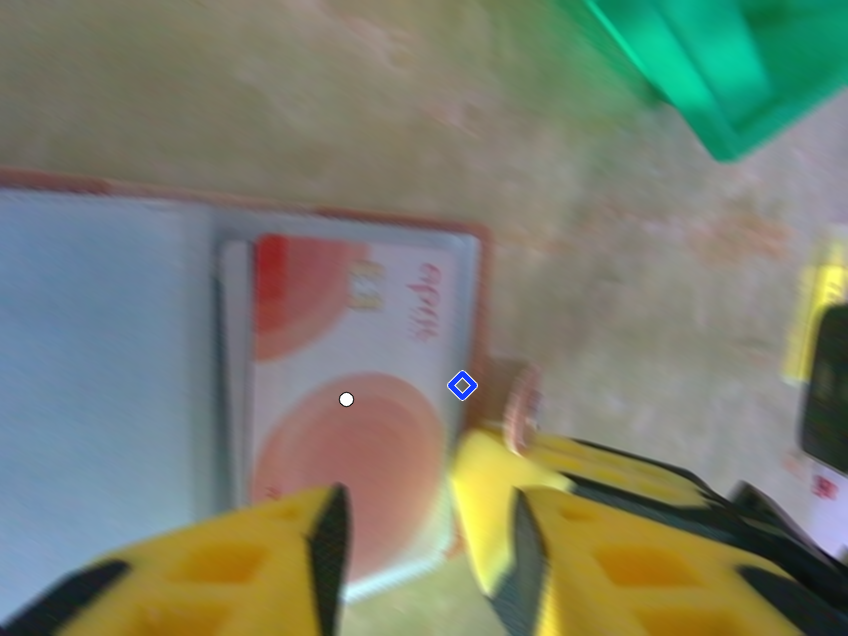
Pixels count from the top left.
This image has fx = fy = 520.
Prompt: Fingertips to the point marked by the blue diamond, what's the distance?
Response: roughly 6.1 cm

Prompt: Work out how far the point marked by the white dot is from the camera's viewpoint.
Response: Roughly 12.5 cm.

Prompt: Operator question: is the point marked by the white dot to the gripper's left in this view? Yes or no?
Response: yes

